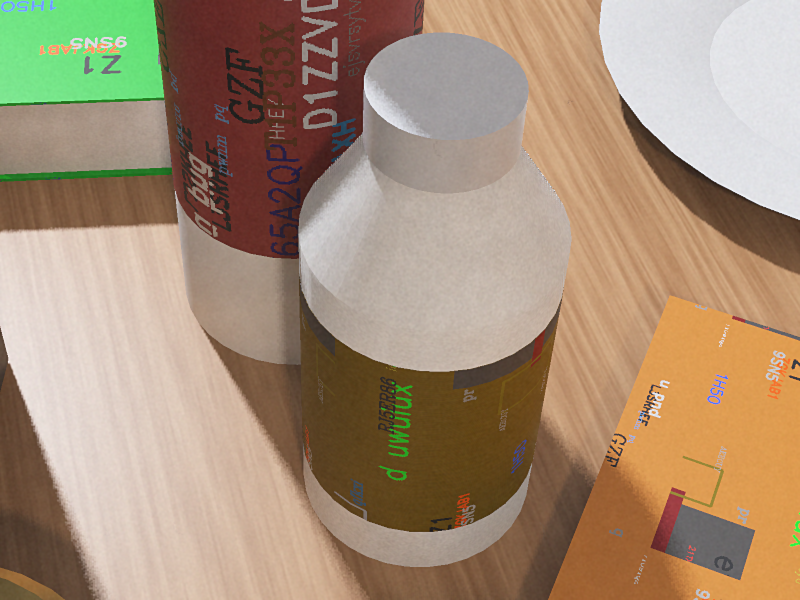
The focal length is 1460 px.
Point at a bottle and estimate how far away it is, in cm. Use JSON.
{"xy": [429, 307], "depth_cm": 27.3}
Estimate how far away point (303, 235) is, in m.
0.288
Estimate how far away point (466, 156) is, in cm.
25.8
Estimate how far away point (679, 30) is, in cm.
45.9
